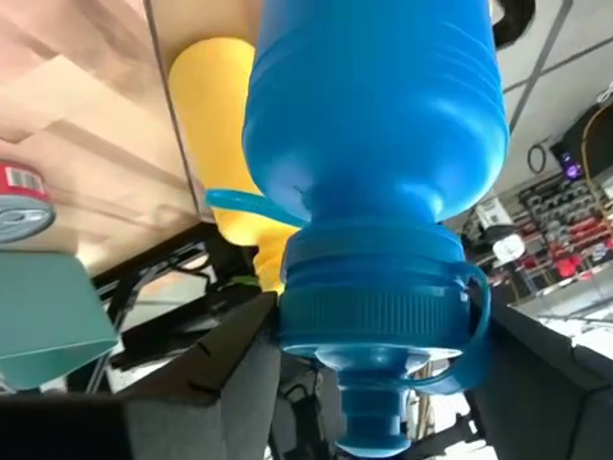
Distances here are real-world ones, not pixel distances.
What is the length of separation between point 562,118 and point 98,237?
3.437m

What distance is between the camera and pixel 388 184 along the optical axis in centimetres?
8.5

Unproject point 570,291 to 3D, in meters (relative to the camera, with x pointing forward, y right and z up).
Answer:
(4.804, 3.238, -0.759)

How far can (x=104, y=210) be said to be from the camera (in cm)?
46.7

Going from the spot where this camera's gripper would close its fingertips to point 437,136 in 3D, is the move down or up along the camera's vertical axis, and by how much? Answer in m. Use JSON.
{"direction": "up", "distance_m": 0.039}

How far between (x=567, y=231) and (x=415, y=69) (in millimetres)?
5305

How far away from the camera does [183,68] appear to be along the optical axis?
11.38 inches

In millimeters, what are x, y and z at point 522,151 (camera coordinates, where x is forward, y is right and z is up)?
(3369, 1837, 667)

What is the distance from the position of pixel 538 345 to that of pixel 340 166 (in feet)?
0.164

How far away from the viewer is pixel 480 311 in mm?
87

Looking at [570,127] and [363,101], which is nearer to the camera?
[363,101]

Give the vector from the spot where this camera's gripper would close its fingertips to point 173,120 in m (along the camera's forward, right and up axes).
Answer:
(0.261, -0.134, 0.115)

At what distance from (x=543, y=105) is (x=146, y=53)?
2980mm

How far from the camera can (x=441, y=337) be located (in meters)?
0.079

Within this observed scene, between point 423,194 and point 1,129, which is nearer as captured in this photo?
point 423,194

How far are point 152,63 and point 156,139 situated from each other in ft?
0.310

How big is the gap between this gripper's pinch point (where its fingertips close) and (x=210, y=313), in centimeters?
50.2

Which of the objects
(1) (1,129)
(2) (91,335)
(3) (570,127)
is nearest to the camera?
(1) (1,129)

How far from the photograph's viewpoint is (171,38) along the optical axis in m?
0.290

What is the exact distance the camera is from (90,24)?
0.260 meters

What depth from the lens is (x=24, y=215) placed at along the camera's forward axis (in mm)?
360

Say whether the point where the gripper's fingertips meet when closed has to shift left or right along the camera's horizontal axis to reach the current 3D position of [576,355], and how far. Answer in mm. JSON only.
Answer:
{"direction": "right", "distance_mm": 28}

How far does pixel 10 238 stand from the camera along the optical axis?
38.2 centimetres

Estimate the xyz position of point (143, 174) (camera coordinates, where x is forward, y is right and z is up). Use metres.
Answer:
(0.432, -0.164, 0.056)

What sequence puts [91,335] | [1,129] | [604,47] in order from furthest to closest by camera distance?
[604,47], [91,335], [1,129]

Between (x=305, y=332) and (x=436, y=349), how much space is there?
0.085 ft

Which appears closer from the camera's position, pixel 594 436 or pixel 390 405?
pixel 594 436
